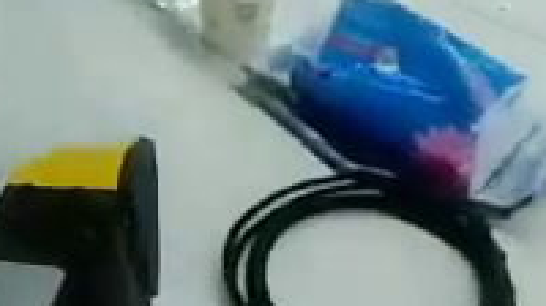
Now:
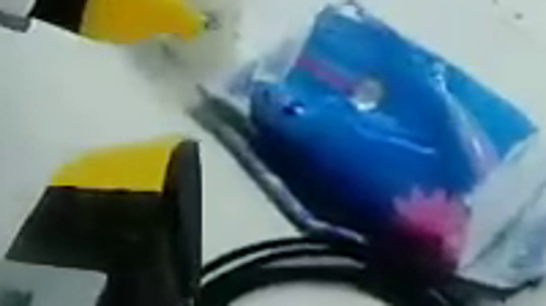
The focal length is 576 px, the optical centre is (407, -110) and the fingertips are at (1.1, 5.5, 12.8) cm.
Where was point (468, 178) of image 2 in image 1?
[473, 112]
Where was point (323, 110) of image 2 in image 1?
[352, 74]
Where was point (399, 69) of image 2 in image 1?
[412, 38]
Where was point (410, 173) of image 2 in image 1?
[427, 117]
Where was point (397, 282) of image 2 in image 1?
[415, 207]
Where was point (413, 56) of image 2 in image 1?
[423, 25]
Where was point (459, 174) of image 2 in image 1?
[466, 110]
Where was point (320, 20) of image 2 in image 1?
[344, 4]
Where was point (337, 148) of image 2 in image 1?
[365, 103]
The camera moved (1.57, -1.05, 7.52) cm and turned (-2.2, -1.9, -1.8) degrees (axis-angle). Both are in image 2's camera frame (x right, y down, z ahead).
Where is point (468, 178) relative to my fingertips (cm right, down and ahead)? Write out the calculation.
Same point in image 1: (473, 112)
Lens distortion: too large to triangulate
Estimated depth: about 22.5 cm
Right of the camera: about 2.6 cm
Down from the camera: about 12.4 cm
Offset = (right, down, depth) - fingertips = (2.6, 12.4, 22.5) - (1.1, 5.5, 12.8) = (1.5, 6.9, 9.7) cm
Between the fingers? no
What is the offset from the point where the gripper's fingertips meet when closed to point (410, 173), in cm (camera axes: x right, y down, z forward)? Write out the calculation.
Same point in image 1: (427, 117)
Lens distortion: too large to triangulate
Estimated depth: about 22.9 cm
Right of the camera: about 0.2 cm
Down from the camera: about 12.3 cm
Offset = (right, down, depth) - fingertips = (0.2, 12.3, 22.9) - (1.1, 5.5, 12.8) = (-0.9, 6.8, 10.1) cm
Between the fingers? no
